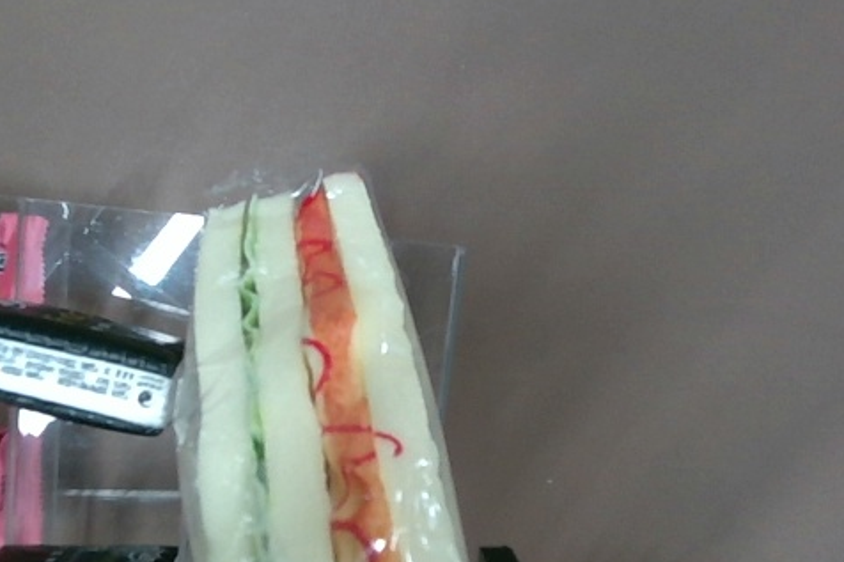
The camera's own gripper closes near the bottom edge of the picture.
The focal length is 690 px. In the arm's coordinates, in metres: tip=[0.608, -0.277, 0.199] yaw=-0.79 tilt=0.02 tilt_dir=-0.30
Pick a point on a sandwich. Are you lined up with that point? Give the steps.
Sandwich: at (311, 486)
Where the gripper would land: (301, 559)
Gap right in the picture ~ 0.003 m
Gap up in the picture ~ 0.021 m
Picture right, in the arm's axes = (cos(yaw), sin(yaw)) = (cos(-0.79), sin(-0.79)) = (0.704, -0.710)
Picture up, in the arm's axes = (-sin(yaw), cos(yaw)) = (0.710, 0.704)
Move = gap right * picture right + gap up * picture up = 0.003 * (0.704, -0.710) + 0.021 * (0.710, 0.704) = (0.017, 0.013) m
Goal = tip + move = (0.608, -0.277) + (0.017, 0.013) = (0.625, -0.264) m
Distance to move = sqrt(0.017**2 + 0.013**2) = 0.021 m
Lined up (within 0.02 m)? 0.021 >= 0.02, so no
